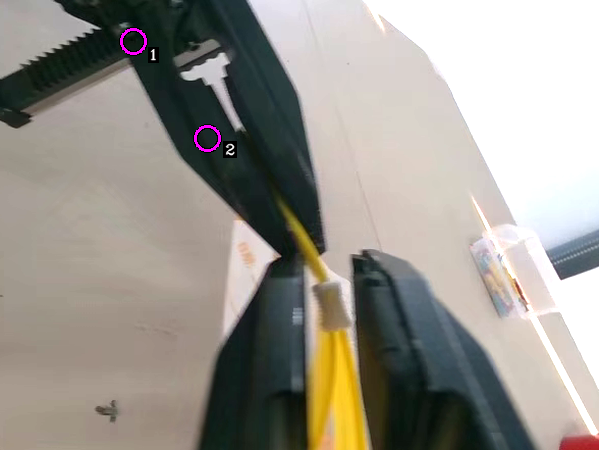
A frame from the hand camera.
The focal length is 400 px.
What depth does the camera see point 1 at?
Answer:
4.2in
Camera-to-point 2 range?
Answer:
4.0in
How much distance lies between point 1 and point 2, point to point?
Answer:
1.4in
